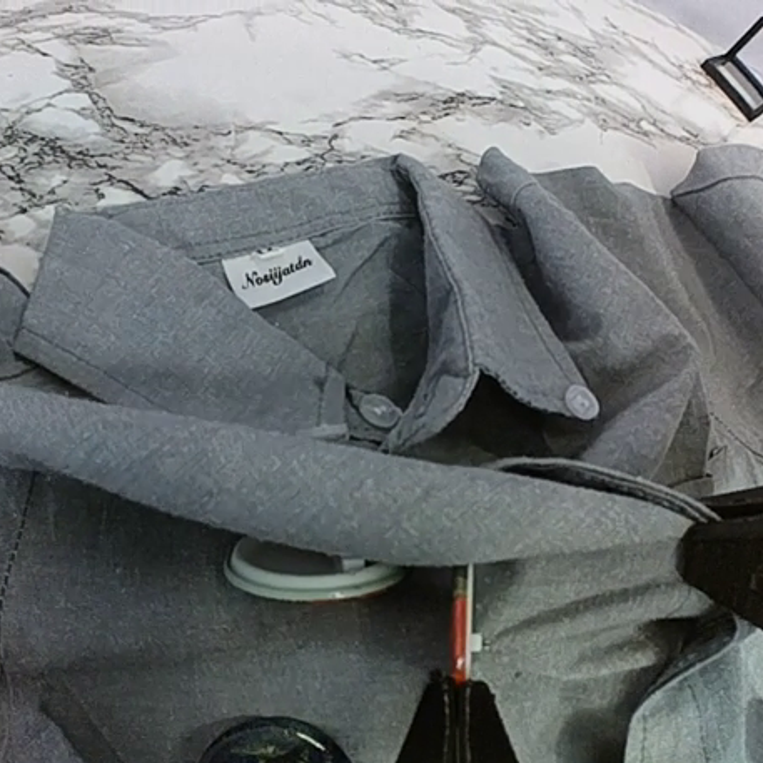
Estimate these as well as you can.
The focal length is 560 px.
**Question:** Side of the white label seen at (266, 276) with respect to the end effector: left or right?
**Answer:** Left, judging by the image.

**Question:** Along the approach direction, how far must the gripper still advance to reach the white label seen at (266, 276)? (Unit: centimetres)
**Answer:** Around 11.1cm forward.

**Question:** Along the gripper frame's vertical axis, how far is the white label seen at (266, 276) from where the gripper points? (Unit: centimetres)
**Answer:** Shift 5.5cm up.

